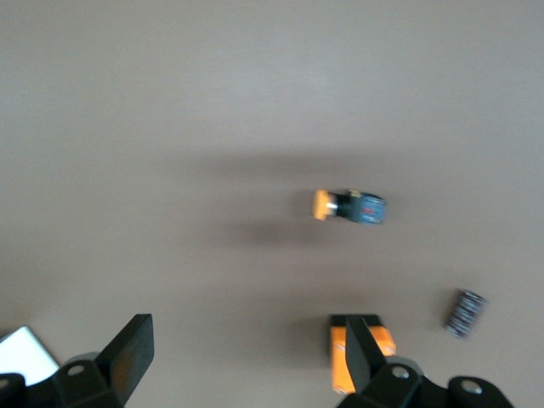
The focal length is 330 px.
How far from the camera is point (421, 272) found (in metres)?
0.446

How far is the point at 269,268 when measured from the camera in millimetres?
454

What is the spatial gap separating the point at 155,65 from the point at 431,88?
329 millimetres

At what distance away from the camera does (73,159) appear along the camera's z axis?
1.397 feet

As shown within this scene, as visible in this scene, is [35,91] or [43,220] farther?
[43,220]

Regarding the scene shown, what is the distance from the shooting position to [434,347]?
0.476 meters

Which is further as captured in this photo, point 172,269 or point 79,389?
point 172,269

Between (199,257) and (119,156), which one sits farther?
(199,257)

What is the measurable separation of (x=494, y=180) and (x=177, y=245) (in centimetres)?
42.1

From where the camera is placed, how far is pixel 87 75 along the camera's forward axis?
39.7cm

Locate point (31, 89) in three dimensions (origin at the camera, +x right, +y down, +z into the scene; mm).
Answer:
(-302, -144, 405)

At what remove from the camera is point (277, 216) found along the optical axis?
435 millimetres

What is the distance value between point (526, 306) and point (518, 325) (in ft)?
0.104

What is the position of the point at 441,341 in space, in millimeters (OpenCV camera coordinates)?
(243, 197, 473)

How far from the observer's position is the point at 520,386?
487 mm

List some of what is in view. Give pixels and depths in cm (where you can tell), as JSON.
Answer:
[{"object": "small dark cylinder", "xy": [465, 314], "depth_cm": 45.0}, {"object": "cube", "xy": [339, 359]}]

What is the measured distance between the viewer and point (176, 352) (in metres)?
0.497

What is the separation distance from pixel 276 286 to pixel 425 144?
27.0 cm
